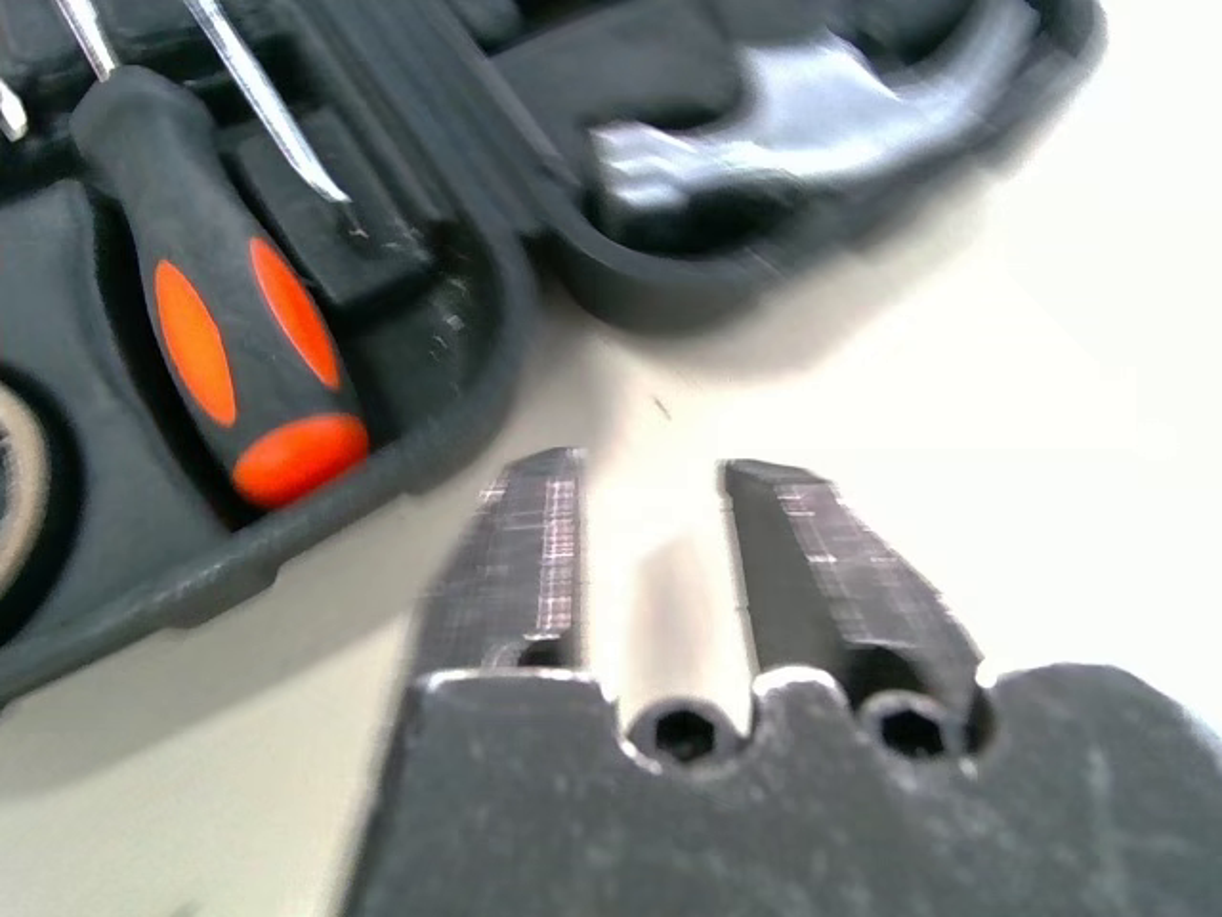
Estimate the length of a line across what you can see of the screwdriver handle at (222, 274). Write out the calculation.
Actual size ≈ 2.5 cm
Opposite edges: (149, 311), (277, 247)
Size in the image = sqrt((277 - 149)^2 + (311 - 247)^2) = 143 px
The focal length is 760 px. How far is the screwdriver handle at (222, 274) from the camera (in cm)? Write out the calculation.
Depth = focal length * actual size / size in the image = 760 * 2.5 / 143 = 13.3 cm
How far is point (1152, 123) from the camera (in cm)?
17.2
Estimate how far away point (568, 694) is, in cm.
6.0
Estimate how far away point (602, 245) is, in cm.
13.8
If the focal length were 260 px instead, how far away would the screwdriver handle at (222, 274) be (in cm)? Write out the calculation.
Depth = focal length * actual size / size in the image = 260 * 2.5 / 143 = 4.5 cm
